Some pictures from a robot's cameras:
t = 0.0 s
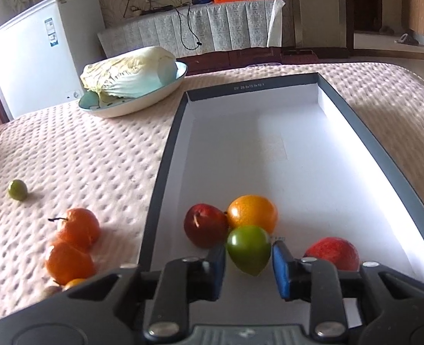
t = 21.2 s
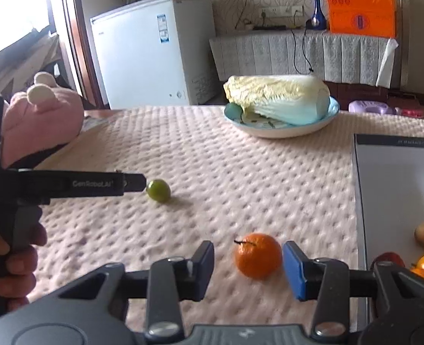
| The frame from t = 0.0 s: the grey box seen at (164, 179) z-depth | 22cm |
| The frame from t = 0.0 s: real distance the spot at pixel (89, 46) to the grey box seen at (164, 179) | 194cm |
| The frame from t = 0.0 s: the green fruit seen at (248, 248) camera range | 14cm |
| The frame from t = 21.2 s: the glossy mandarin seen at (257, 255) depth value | 22cm |
